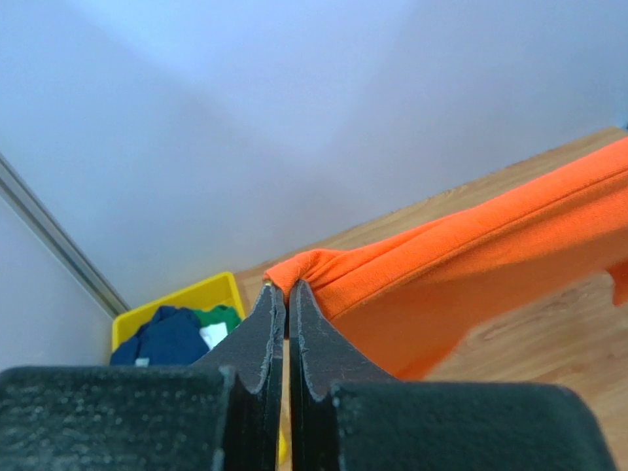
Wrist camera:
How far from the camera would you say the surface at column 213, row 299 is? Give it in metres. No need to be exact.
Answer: 0.83 meters
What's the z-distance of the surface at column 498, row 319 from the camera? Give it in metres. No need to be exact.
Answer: 0.70 meters
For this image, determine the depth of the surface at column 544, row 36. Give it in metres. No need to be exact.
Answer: 0.78 meters
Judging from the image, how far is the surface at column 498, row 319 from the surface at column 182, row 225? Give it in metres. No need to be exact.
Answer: 0.58 meters
